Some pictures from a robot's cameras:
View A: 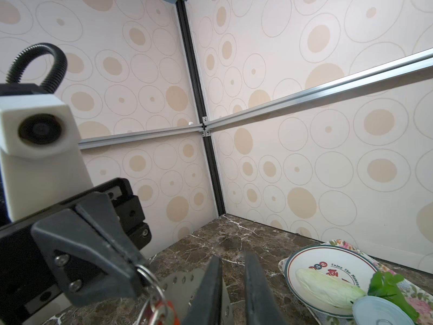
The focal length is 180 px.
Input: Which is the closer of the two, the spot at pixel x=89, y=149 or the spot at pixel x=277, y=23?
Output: the spot at pixel x=277, y=23
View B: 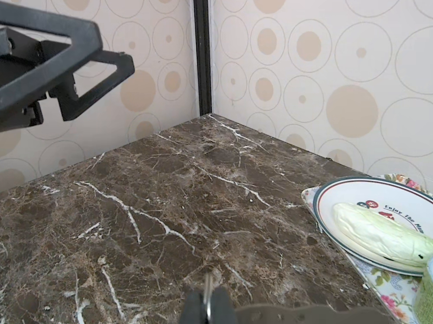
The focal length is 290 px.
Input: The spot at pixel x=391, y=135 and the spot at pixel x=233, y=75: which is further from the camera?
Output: the spot at pixel x=233, y=75
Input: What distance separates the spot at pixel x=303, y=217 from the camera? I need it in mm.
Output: 484 millimetres
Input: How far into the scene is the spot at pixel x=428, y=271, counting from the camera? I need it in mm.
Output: 319 millimetres
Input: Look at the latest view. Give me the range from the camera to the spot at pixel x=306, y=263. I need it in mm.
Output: 410 millimetres
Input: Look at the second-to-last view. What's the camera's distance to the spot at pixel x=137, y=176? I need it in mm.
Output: 731 millimetres
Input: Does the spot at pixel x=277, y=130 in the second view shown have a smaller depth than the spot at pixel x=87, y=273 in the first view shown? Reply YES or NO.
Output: NO
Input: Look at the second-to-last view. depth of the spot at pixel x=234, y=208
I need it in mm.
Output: 891 millimetres
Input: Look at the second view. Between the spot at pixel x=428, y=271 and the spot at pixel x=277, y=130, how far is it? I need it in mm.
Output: 480 millimetres
